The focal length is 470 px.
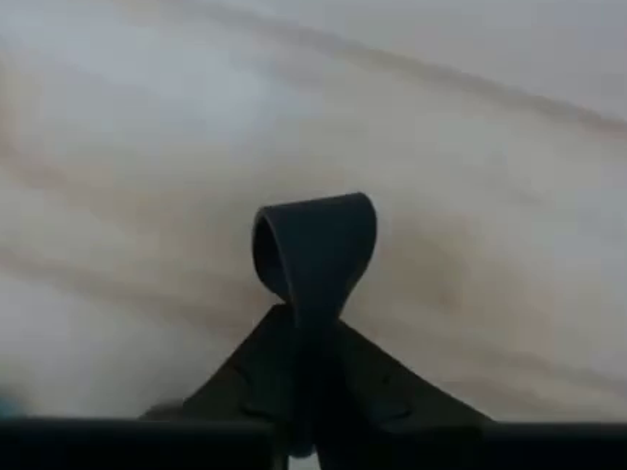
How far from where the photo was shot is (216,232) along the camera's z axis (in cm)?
11.4

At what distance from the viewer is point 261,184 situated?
0.114 metres

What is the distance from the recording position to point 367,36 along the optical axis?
11.2cm

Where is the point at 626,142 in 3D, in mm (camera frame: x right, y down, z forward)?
(72, -21, 120)

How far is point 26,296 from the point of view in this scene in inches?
4.39

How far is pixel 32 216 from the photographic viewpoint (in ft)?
0.360

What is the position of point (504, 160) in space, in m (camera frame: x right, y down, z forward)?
(0.045, -0.018, 0.118)

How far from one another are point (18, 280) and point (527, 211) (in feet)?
0.417

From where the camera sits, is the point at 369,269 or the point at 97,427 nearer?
the point at 97,427

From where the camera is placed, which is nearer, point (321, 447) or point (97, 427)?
point (97, 427)

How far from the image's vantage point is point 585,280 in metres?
0.123

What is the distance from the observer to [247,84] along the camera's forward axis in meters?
0.111

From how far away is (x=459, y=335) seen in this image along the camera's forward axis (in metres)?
0.122

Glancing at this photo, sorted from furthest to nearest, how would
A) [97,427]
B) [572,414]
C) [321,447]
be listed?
[572,414] > [321,447] > [97,427]

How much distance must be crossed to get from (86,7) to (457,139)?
3.68 inches

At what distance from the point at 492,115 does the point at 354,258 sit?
49mm

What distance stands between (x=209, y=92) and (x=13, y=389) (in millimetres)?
92
